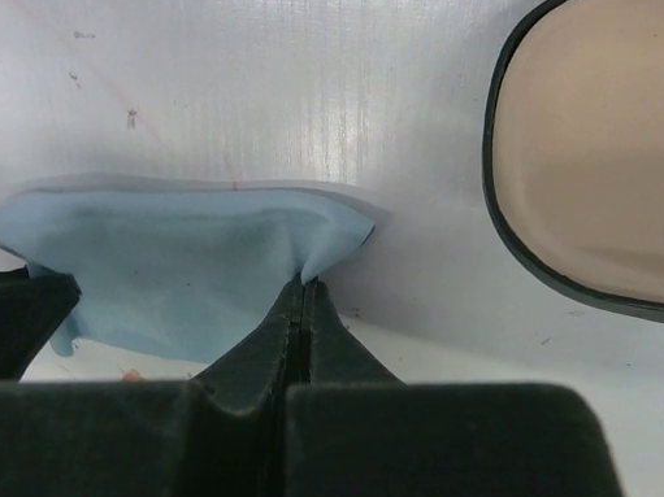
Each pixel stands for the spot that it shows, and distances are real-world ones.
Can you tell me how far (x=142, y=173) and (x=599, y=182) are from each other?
123mm

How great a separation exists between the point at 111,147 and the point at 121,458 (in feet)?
0.447

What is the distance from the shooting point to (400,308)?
0.479ft

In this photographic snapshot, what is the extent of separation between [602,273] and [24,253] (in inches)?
7.03

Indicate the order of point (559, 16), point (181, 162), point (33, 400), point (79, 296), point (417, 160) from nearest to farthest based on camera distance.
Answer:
point (33, 400) < point (559, 16) < point (417, 160) < point (181, 162) < point (79, 296)

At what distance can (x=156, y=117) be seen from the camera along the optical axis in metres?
0.140

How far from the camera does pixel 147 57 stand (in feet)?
0.434

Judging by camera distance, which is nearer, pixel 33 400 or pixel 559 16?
pixel 33 400

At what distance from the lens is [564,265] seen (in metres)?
0.125

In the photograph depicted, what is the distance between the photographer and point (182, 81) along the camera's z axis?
13.3 cm

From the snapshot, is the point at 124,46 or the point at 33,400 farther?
the point at 124,46

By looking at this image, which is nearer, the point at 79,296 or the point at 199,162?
the point at 199,162

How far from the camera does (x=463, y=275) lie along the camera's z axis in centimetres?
13.5

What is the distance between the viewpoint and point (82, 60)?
138mm

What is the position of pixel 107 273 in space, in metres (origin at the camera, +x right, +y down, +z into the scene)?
(-0.076, 0.008, 0.171)

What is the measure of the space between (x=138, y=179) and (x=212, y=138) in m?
0.031

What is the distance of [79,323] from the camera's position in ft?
0.619

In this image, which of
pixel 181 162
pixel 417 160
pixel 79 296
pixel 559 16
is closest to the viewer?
pixel 559 16

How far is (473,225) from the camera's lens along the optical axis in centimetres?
12.8

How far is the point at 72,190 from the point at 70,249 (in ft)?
0.067

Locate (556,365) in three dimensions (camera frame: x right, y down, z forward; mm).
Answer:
(61, 32, 140)

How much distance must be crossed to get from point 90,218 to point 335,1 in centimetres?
10.1

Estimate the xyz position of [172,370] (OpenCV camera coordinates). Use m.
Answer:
(-0.059, 0.045, 0.189)
